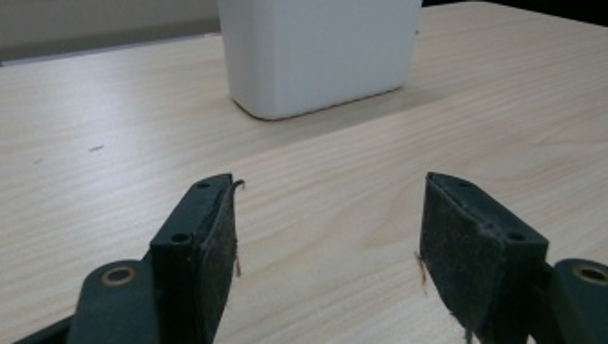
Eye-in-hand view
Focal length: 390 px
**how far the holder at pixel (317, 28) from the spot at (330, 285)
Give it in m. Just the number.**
0.164

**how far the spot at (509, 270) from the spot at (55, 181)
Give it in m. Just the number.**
0.224

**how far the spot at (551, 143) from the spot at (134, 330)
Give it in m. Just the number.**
0.281

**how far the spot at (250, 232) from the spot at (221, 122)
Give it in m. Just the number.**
0.115

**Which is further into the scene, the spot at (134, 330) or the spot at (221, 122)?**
spot at (221, 122)

